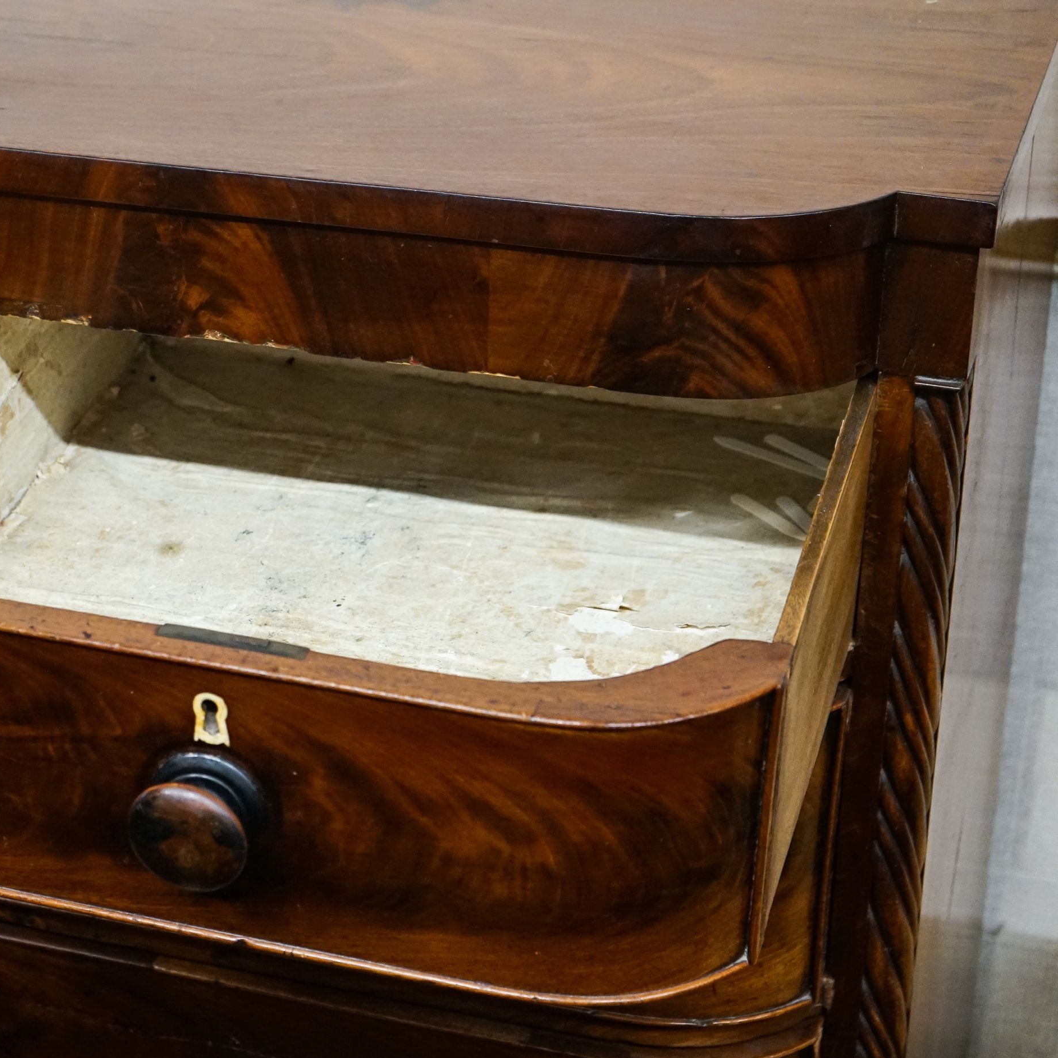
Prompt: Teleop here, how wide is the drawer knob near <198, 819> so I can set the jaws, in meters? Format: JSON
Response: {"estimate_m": 0.054}

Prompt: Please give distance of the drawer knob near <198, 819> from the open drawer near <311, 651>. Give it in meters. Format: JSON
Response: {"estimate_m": 0.080}

